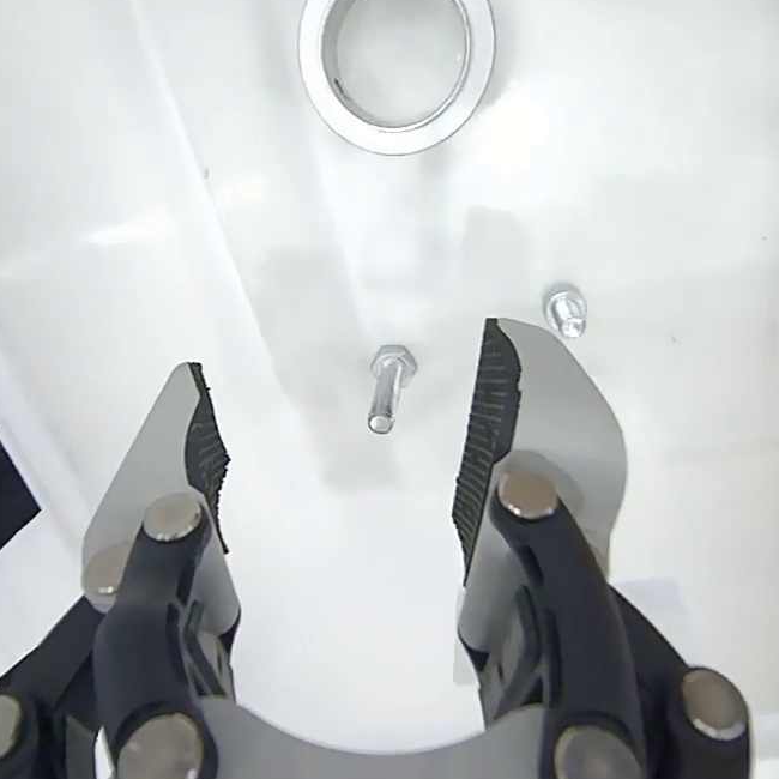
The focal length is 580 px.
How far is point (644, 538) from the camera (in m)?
0.208
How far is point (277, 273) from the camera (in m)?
0.189
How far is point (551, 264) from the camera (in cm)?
17.0
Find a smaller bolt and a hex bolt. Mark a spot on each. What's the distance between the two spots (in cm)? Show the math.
Smaller bolt: pixel (565, 311), depth ≈ 17.1 cm
Hex bolt: pixel (384, 387), depth ≈ 18.7 cm
Offset across the image ≈ 5.9 cm
Depth offset = 18.7 - 17.1 = 1.6 cm
Straight-line distance = √(offset across the image² + depth offset²) = √(5.9² + 1.6²) = 6.1 cm
